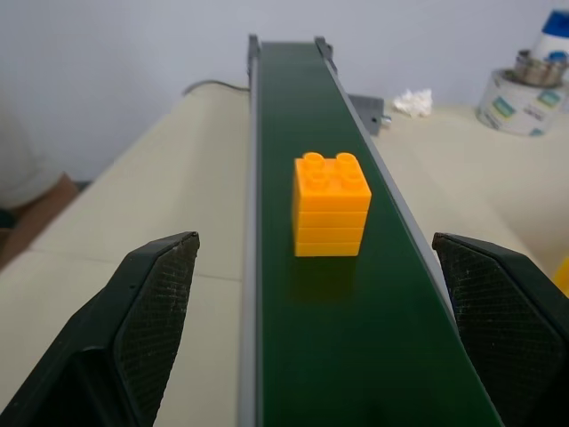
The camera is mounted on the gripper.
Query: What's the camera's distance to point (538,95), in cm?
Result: Close to 43.3 cm.
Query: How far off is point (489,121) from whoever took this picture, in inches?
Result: About 18.8 in.
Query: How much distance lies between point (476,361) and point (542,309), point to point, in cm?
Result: About 2.6 cm apart.
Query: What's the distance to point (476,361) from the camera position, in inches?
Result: Close to 3.1 in.
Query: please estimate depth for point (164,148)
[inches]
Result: Point (164,148) sits about 16.3 in away.
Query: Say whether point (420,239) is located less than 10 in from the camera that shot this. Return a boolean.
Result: True
